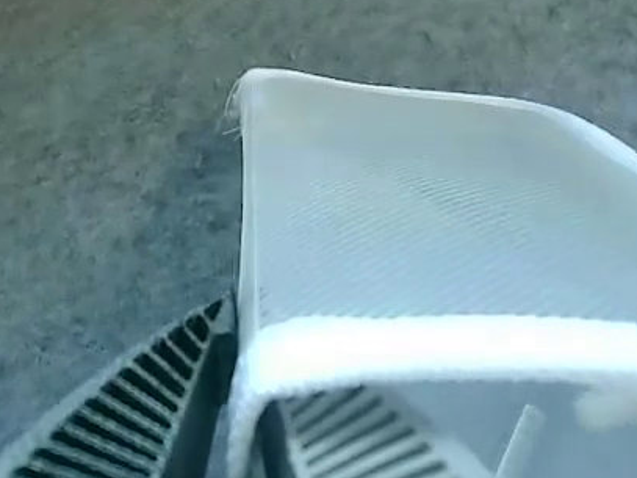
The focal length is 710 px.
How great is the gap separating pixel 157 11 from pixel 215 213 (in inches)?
6.44

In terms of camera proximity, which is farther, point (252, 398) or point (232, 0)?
point (232, 0)

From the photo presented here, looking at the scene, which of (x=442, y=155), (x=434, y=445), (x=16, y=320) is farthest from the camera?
(x=16, y=320)

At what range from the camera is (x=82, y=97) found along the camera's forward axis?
1.228ft

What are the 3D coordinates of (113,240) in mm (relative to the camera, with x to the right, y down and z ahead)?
(-92, 1, 314)

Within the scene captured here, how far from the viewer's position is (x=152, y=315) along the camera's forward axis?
11.39 inches

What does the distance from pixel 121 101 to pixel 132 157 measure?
0.147 feet

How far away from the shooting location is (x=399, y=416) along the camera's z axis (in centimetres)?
9.9

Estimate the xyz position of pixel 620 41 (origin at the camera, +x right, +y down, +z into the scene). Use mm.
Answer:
(145, -95, 349)

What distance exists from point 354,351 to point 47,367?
210 millimetres

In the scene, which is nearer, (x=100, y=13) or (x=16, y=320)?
(x=16, y=320)

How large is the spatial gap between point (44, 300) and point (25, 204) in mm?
58

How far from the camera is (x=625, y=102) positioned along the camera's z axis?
326 millimetres

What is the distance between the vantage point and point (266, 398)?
101 mm

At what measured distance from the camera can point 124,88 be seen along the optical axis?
37.4 cm

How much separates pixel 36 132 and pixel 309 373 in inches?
12.07

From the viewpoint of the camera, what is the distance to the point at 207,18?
401 millimetres

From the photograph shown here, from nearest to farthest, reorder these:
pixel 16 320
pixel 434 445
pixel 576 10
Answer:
1. pixel 434 445
2. pixel 16 320
3. pixel 576 10

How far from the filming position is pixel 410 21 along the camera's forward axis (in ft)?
1.242

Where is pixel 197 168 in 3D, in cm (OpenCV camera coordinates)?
(-5.8, -3.4, 33.3)

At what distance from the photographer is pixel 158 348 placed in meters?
0.119

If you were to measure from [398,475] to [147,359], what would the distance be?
0.155 feet

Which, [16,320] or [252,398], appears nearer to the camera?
[252,398]
